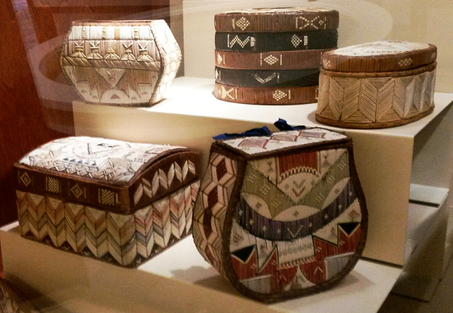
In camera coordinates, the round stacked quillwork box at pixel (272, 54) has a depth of 45.8 in.
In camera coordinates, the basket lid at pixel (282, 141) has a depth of 37.4 in.
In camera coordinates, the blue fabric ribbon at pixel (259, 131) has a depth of 38.6 in.
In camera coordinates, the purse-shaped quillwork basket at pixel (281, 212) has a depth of 36.6 in.
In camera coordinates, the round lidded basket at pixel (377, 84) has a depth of 39.5 in.
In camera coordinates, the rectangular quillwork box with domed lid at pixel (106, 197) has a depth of 40.9 in.
